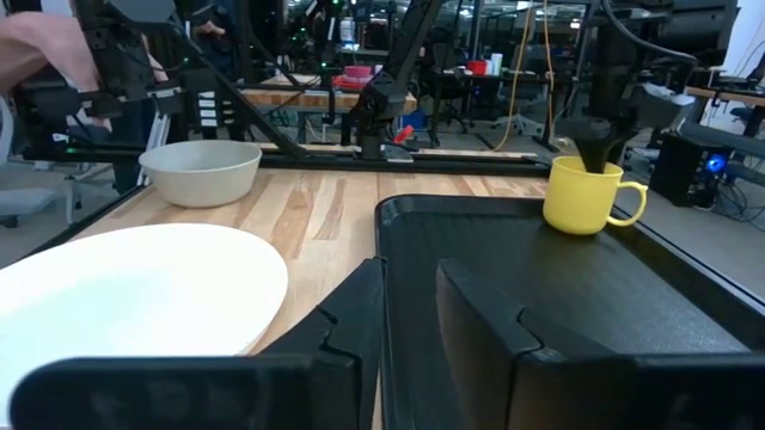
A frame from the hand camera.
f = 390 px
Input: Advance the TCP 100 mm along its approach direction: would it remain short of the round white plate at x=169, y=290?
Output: yes
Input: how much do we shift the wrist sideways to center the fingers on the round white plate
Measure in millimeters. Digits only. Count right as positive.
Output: -217
